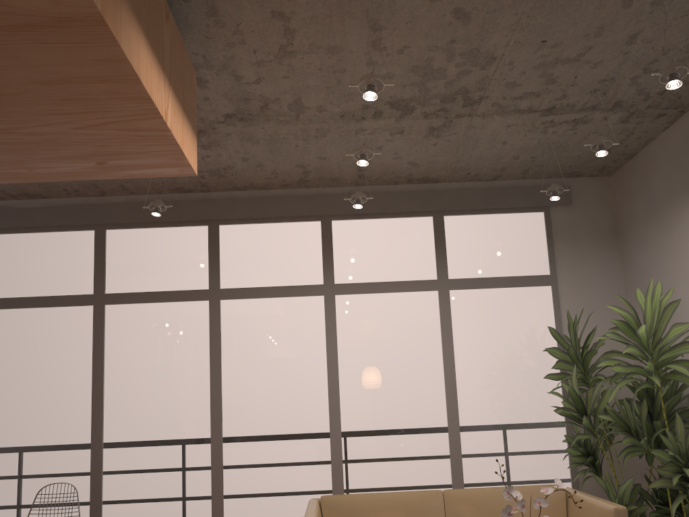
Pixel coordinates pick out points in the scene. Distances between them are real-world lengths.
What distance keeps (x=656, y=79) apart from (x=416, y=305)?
2443 millimetres

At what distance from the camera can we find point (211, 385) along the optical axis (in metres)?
5.07

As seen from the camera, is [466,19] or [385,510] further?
[385,510]

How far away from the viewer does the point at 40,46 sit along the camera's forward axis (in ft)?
6.68

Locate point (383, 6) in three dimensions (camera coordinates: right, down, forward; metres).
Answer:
(0.20, -1.27, 3.16)

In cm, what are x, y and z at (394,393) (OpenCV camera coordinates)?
(44, 117, 508)

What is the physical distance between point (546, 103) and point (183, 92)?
8.29ft

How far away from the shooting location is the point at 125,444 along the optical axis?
494cm

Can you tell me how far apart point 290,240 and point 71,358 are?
2.17 meters

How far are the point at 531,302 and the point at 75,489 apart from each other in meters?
4.26

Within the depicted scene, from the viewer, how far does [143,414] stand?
500 centimetres

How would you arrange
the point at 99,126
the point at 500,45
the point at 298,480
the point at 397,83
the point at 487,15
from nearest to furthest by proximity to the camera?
the point at 99,126, the point at 487,15, the point at 500,45, the point at 397,83, the point at 298,480

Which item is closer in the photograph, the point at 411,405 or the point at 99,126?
the point at 99,126

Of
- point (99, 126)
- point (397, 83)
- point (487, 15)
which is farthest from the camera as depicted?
point (397, 83)

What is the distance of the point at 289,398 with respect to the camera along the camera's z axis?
5059mm

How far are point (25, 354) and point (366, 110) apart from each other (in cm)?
362

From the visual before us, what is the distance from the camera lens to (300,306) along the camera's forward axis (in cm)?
526

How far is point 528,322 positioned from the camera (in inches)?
207

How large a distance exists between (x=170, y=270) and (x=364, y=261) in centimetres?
173

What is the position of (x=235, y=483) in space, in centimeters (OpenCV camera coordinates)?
(-92, 190, 487)

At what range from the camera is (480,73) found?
150 inches

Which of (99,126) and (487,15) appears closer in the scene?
(99,126)

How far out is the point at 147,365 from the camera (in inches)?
201
